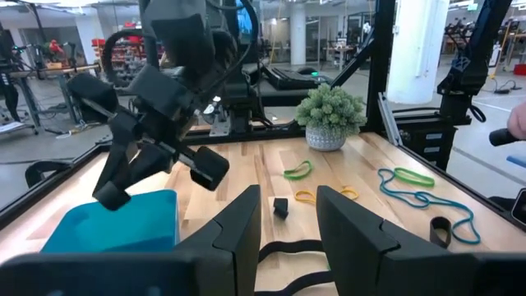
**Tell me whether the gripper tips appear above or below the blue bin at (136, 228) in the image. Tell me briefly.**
The gripper tips appear above the blue bin at (136, 228) in the image.

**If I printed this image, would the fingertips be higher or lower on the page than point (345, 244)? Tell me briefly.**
The fingertips are higher in the image.

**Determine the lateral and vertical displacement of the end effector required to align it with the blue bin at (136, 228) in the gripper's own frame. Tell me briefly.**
Go 18.3 centimeters left and 16.2 centimeters down.

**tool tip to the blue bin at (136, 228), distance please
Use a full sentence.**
Distance from the claw tips to the blue bin at (136, 228) is estimated at 31.4 centimeters.

